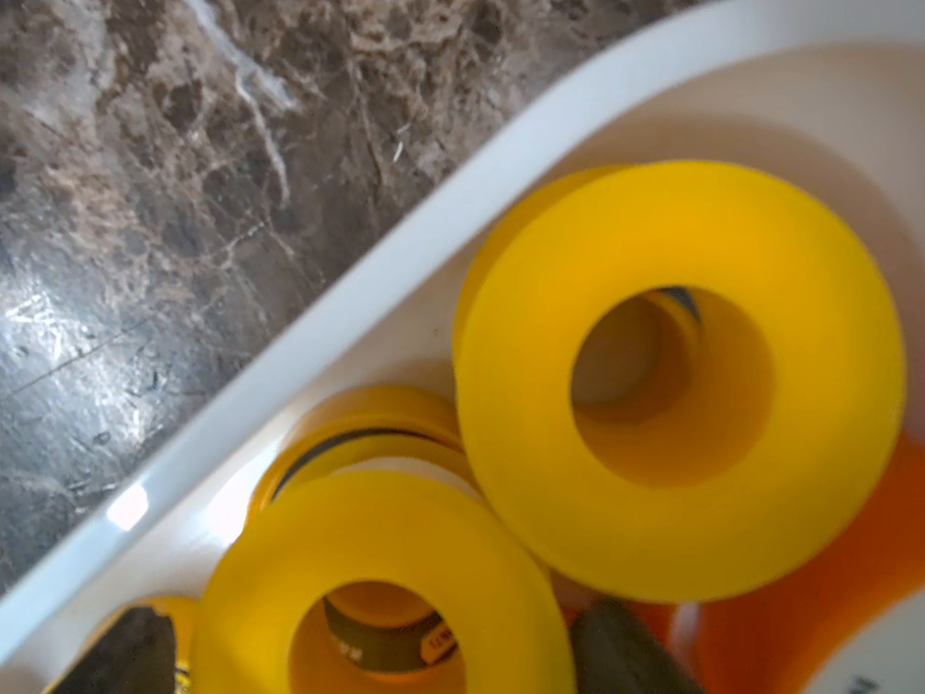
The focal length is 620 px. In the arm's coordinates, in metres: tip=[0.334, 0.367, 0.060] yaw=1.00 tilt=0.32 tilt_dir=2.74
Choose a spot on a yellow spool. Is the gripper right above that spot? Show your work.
Yellow spool: at (518, 670)
Where the gripper would land: (386, 489)
Offset right in the picture ≈ 0.021 m
Offset up in the picture ≈ -0.001 m
Picture right, in the arm's axes = (cos(yaw), sin(yaw)) = (cos(1.00), sin(1.00)) = (0.540, 0.841)
Picture up, in the arm's axes = (-sin(yaw), cos(yaw)) = (-0.841, 0.540)
Move = offset right × picture right + offset up × picture up = 0.021 × (0.540, 0.841) + (-0.001) × (-0.841, 0.540) = (0.012, 0.017) m
New position = tip + move = (0.334, 0.367) + (0.012, 0.017) = (0.346, 0.384) m
Distance to move = √(0.012² + 0.017²) = 0.021 m
Lined up (within 0.02 m)? 0.021 ≥ 0.02, so no
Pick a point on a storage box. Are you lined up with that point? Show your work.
Storage box: at (352, 293)
Where the gripper would land: (386, 489)
Offset right in the picture ≈ -0.001 m
Offset up in the picture ≈ 0.054 m
Picture right, in the arm's axes = (cos(yaw), sin(yaw)) = (cos(1.00), sin(1.00)) = (0.540, 0.841)
Picture up, in the arm's axes = (-sin(yaw), cos(yaw)) = (-0.841, 0.540)
Move = offset right × picture right + offset up × picture up = -0.001 × (0.540, 0.841) + 0.054 × (-0.841, 0.540) = (-0.046, 0.028) m
New position = tip + move = (0.334, 0.367) + (-0.046, 0.028) = (0.288, 0.395) m
Distance to move = √((-0.046)² + 0.028²) = 0.054 m
Lined up (within 0.02 m)? 0.054 ≥ 0.02, so no
